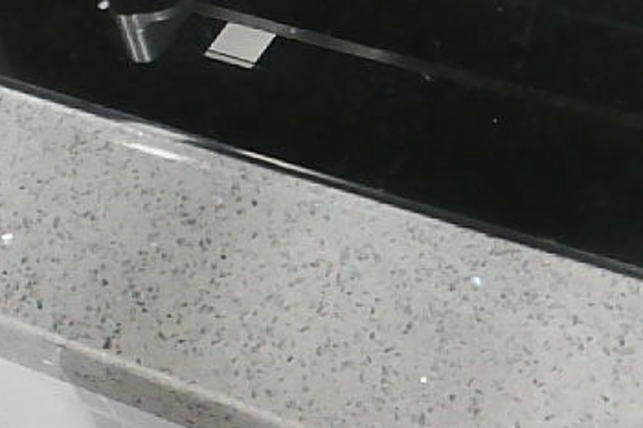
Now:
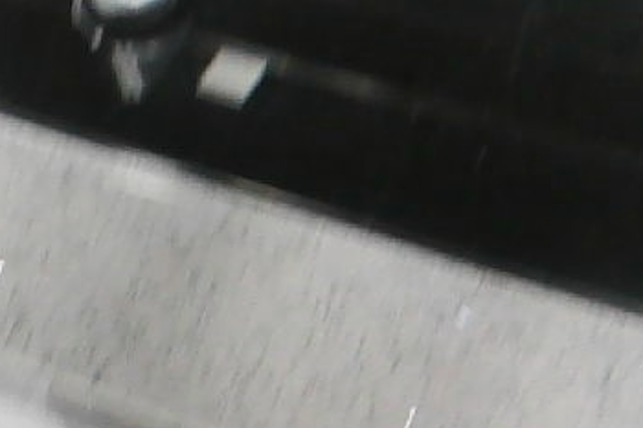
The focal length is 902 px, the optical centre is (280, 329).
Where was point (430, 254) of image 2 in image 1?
[442, 219]
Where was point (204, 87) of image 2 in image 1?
[213, 50]
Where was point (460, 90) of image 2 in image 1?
[471, 55]
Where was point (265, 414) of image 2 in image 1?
[277, 380]
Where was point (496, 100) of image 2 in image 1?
[508, 63]
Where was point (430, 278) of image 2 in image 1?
[442, 243]
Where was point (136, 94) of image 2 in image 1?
[144, 62]
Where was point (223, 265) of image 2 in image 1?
[233, 232]
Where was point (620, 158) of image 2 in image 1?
[633, 121]
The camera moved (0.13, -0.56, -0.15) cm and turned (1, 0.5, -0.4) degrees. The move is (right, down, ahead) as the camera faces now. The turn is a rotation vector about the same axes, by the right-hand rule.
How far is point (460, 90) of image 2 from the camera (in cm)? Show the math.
In image 1: (471, 55)
Lens distortion: small
Corrected for the turn = (471, 55) rotated by (-1, -0.5, 0.4) degrees = (464, 74)
Parallax in y = 74 - 90 = -16 px
Pixels from centre = 74 - 329 = -255 px
Depth = (focal length * move down - pixels from centre * move ahead) / parallax = (902 * (-0.56) - (-255) * (-0.15)) / (-16) = (-505.12 - 38.25) / (-16) = -543.37 / (-16) = 34.0 cm
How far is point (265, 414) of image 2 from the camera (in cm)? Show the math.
In image 1: (277, 380)
Lens distortion: small
Corrected for the turn = (277, 380) rotated by (-1, -0.5, 0.4) degrees = (269, 396)
Parallax in y = 396 - 414 = -18 px
Pixels from centre = 396 - 329 = 67 px
Depth = (focal length * move down - pixels from centre * move ahead) / parallax = (902 * (-0.56) - 67 * (-0.15)) / (-18) = (-505.12 - (-10.05)) / (-18) = -495.07 / (-18) = 27.5 cm
